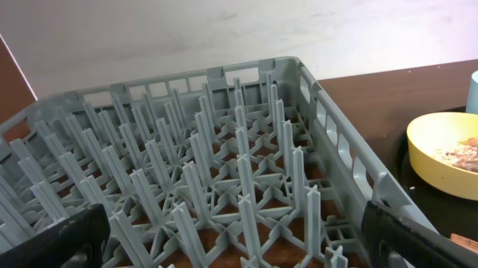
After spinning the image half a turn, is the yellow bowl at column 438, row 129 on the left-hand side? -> yes
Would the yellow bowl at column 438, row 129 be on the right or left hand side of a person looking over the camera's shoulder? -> right
